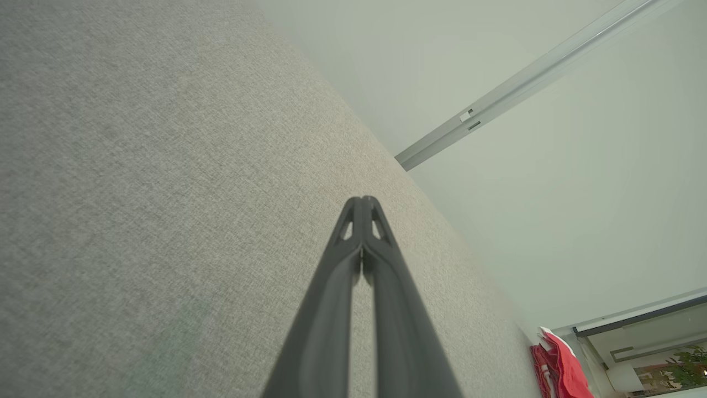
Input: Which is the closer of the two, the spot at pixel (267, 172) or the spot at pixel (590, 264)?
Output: spot at pixel (267, 172)
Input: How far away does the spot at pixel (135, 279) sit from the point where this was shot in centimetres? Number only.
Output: 12.8
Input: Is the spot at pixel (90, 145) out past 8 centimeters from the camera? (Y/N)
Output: Y.
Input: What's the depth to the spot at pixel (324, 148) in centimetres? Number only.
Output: 29.5
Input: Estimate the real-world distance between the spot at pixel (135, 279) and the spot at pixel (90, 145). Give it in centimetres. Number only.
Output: 7.6
